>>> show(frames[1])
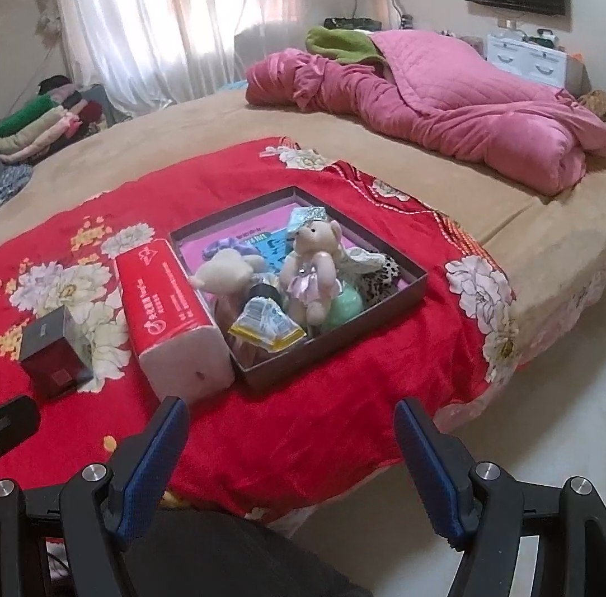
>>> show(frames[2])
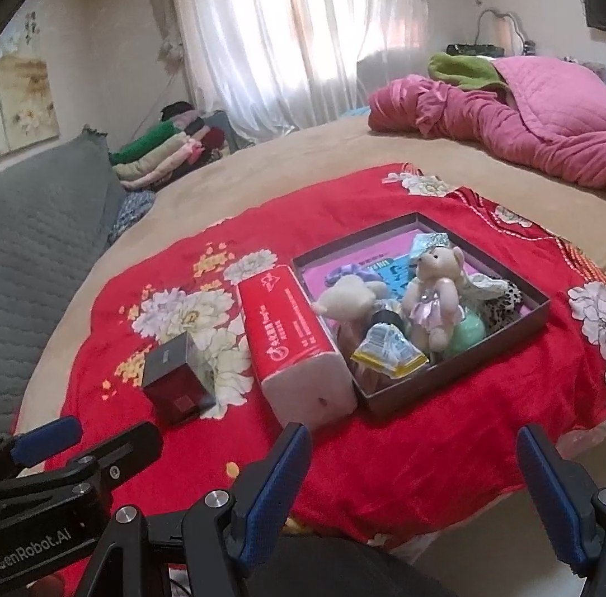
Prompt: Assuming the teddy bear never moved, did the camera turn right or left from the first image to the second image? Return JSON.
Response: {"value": "left"}

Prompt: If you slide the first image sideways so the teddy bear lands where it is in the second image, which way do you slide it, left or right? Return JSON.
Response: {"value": "right"}

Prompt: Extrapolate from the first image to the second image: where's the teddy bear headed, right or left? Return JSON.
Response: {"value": "right"}

